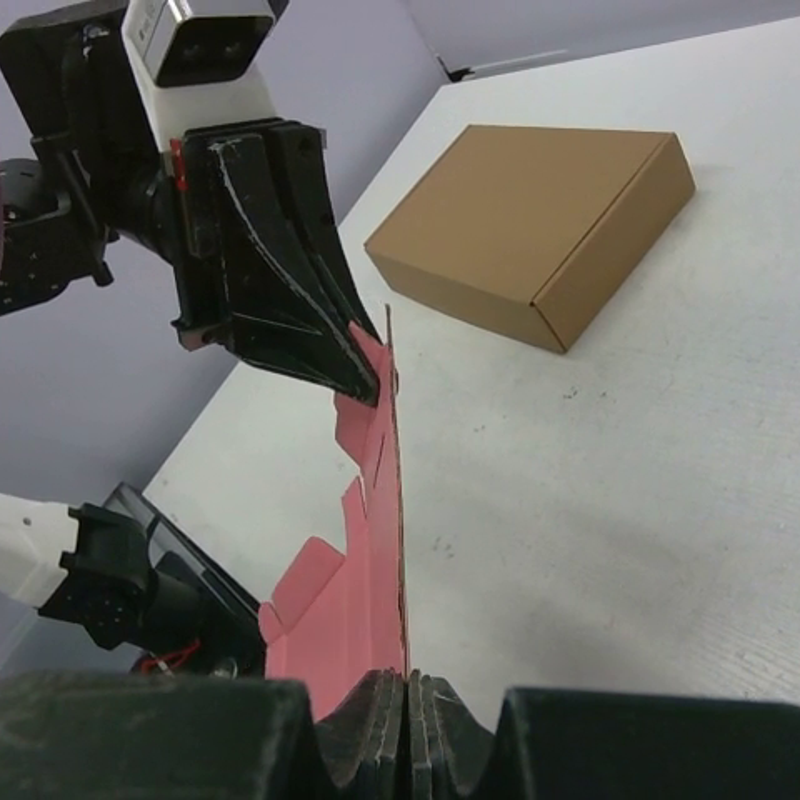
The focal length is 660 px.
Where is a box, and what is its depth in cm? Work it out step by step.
Position in the image: (529, 224)
Edges: (451, 316), (600, 130)
Size in pixels = √((600 - 451)² + (316 - 130)²) = 238 px
Real size ≈ 16.6 cm
Distance = focal length × real size / size in pixels = 660 × 16.6 / 238 = 46.0 cm
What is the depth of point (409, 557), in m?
0.451
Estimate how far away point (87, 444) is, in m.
0.698
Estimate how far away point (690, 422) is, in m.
0.378
